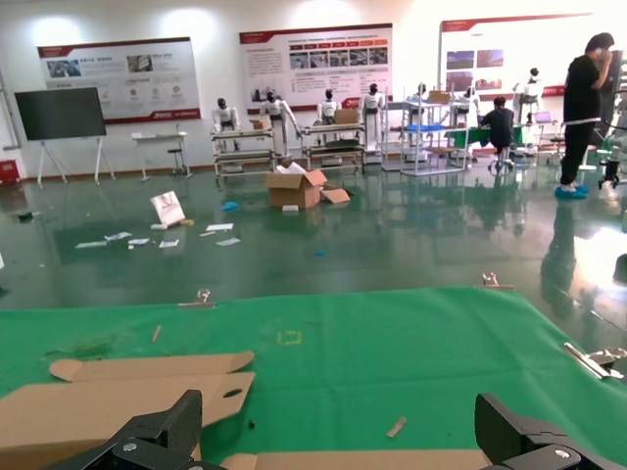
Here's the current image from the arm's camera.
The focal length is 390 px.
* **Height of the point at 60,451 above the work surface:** 4 cm
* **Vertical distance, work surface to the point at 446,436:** 0 cm
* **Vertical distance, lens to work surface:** 35 cm
